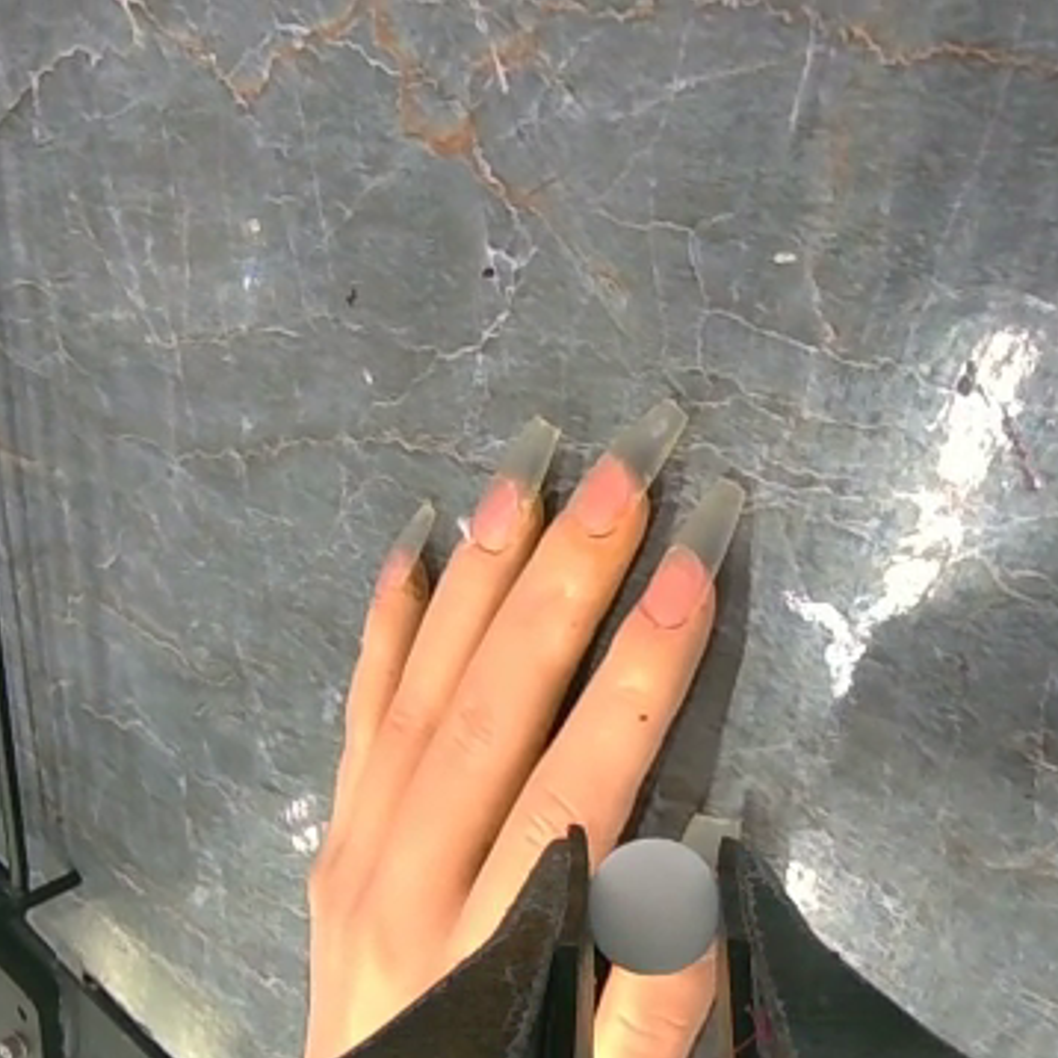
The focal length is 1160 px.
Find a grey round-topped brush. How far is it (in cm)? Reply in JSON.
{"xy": [657, 905], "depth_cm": 13.0}
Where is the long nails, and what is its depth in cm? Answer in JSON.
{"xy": [625, 450], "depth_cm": 16.9}
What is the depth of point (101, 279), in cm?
24.0
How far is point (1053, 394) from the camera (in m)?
0.137
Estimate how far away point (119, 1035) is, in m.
0.384
